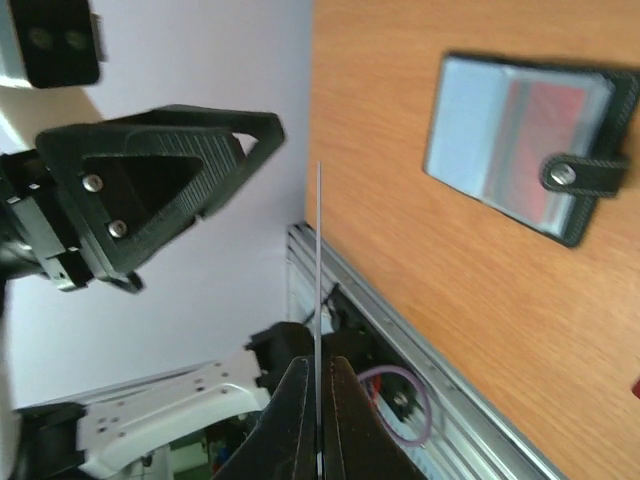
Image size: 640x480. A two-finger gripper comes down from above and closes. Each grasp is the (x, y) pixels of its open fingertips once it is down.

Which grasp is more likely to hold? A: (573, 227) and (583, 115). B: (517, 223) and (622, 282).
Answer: A

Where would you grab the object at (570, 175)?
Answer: [[577, 209], [598, 133]]

